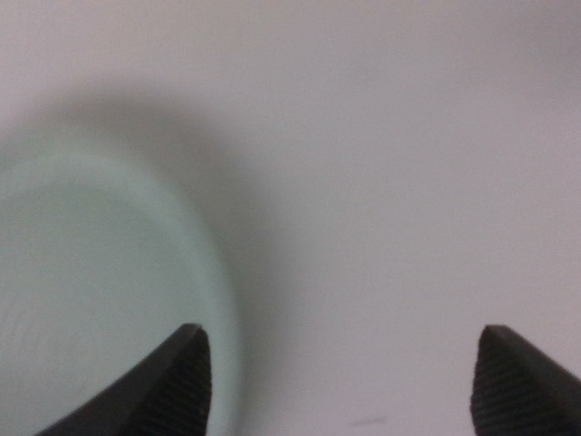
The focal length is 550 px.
- the point at (395, 38) rearward offset from the point at (559, 401) (inches): 4.6
- further back: the point at (248, 262) or the point at (498, 110): point at (248, 262)
- the point at (70, 401) compared to the point at (539, 84), nearer: point at (539, 84)
- depth at the point at (521, 314) (inches): 7.5
